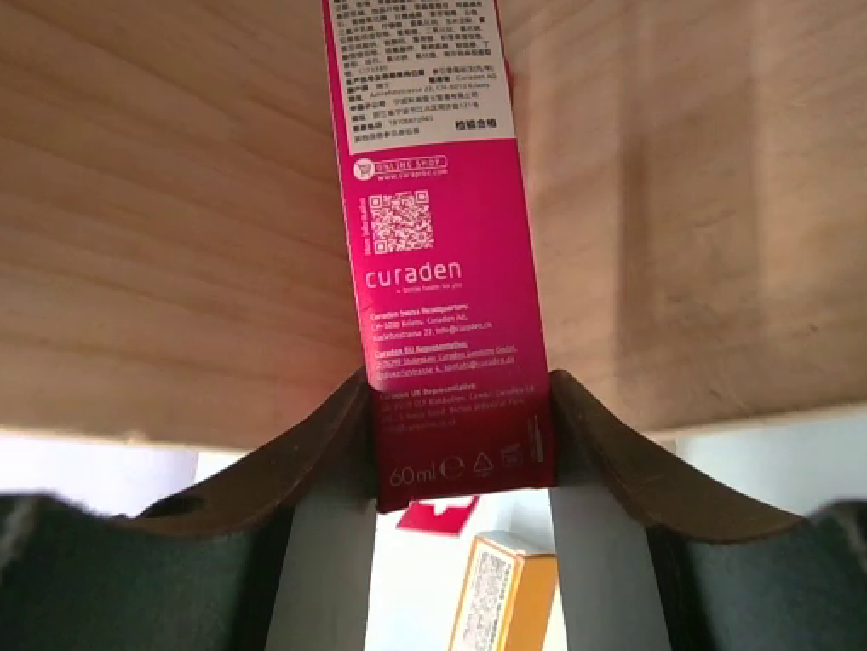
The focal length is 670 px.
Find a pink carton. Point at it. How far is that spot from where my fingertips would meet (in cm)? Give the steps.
Where the fingertips would meet: at (465, 381), depth ≈ 14.9 cm
Pink carton: at (435, 208), depth ≈ 13.1 cm
Ahead = object depth − fingertip depth = 13.1 − 14.9 = -1.8 cm
Right of the fingertips ≈ -0.6 cm
Down from the fingertips ≈ -3.6 cm
Total distance = √(ahead² + right² + down²) = √((-1.8)² + (-0.6)² + (-3.6)²) = 4.1 cm
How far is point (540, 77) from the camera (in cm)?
25.7
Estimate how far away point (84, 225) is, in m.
0.194
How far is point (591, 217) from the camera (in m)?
0.225
